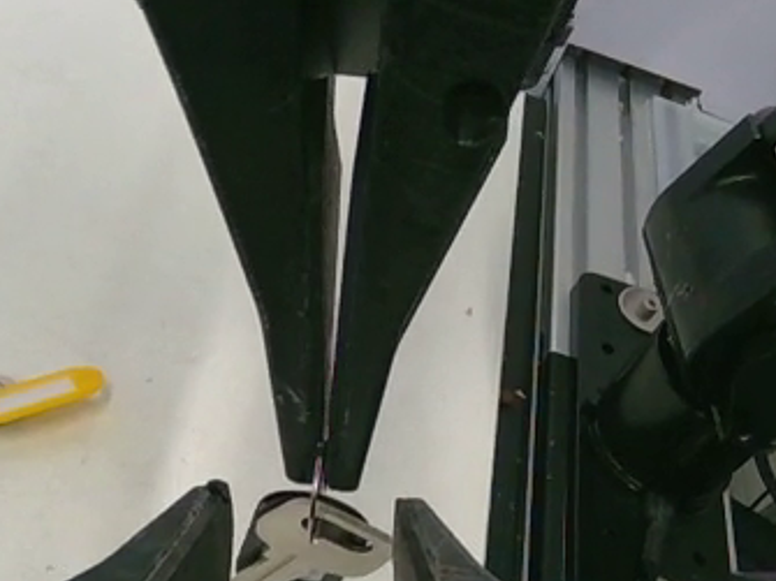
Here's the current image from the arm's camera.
**If someone who confuses left with right were asked to point at the object on the right here, which would they point at, the long yellow tag at pixel (x=61, y=387) or the small metal key at pixel (x=346, y=547)?**
The long yellow tag

**If a robot told to pick up whichever of the long yellow tag at pixel (x=61, y=387) or the small metal key at pixel (x=346, y=547) is on the left grabbed the wrong one, which did it grab?**
The small metal key

**Using a heat-style depth colormap where near is light and far is dark, would the small metal key at pixel (x=346, y=547) or the long yellow tag at pixel (x=61, y=387) be the lighter patch? Answer the long yellow tag at pixel (x=61, y=387) or the small metal key at pixel (x=346, y=547).**
The small metal key

